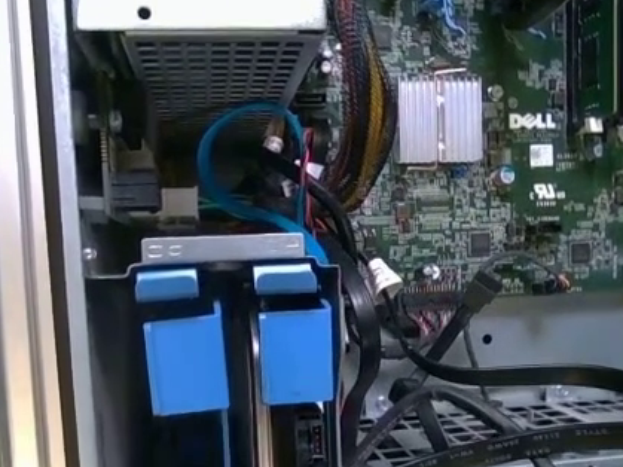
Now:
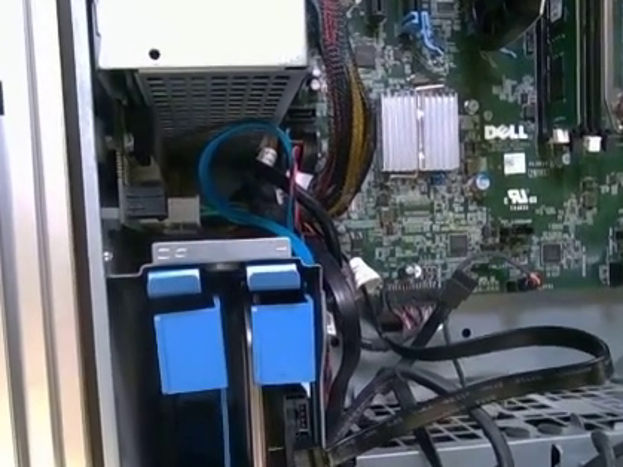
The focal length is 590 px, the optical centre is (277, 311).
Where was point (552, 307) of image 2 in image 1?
[580, 311]
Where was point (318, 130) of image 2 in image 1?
[329, 117]
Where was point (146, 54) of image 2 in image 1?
[134, 12]
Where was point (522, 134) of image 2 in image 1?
[550, 123]
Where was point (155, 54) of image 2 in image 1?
[145, 12]
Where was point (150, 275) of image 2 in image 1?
[140, 276]
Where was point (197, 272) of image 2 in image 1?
[194, 273]
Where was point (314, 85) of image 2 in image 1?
[325, 67]
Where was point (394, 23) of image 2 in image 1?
[412, 0]
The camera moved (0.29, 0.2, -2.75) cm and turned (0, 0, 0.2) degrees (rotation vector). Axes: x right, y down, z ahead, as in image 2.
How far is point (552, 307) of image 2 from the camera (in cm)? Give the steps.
Same point in image 1: (580, 311)
Lens distortion: small
Without the rotation = (580, 311) rotated by (0, 0, -0.2) degrees = (580, 310)
Shift in x = 580 - 552 = 28 px
Pixels from centre = 580 - 277 = 303 px
Depth = (focal length * move right - pixels from centre * move ahead) / shift = (590 * 0.29 - 303 * (-2.75)) / 28 = (171.1 - (-833.25)) / 28 = 1004.35 / 28 = 35.9 cm
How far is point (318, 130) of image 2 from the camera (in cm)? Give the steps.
Same point in image 1: (329, 117)
Lens distortion: small
Without the rotation = (329, 117) rotated by (0, 0, -0.2) degrees = (328, 117)
Shift in y = 117 - 130 = -13 px
Pixels from centre = 117 - 311 = -194 px
Depth = (focal length * move down - pixels from centre * move ahead) / shift = (590 * 0.2 - (-194) * (-2.75)) / (-13) = (118 - 533.5) / (-13) = -415.5 / (-13) = 32.0 cm
